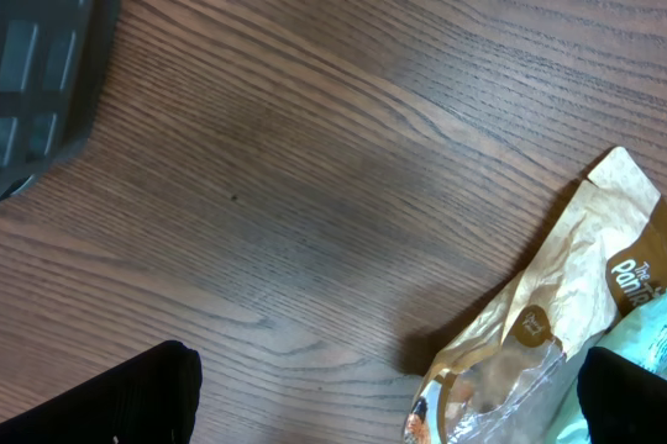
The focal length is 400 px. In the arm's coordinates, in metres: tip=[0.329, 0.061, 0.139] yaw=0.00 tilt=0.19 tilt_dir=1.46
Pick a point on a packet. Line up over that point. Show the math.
Packet: at (621, 252)
Going straight down, the gripper lands at: (378, 215)
Gap right in the picture ≈ 0.135 m
Gap up in the picture ≈ -0.015 m
Picture right, in the arm's axes = (cos(yaw), sin(yaw)) = (cos(0.00), sin(0.00)) = (1.000, 0.000)
Picture up, in the arm's axes = (-sin(yaw), cos(yaw)) = (0.000, 1.000)
Move = gap right × picture right + gap up × picture up = 0.135 × (1.000, 0.000) + (-0.015) × (0.000, 1.000) = (0.135, -0.015) m
Target = tip + move = (0.329, 0.061) + (0.135, -0.015) = (0.464, 0.046) m
Distance to move = √(0.135² + (-0.015)²) = 0.136 m
Already lined up (within 0.02 m)? 0.136 ≥ 0.02, so no
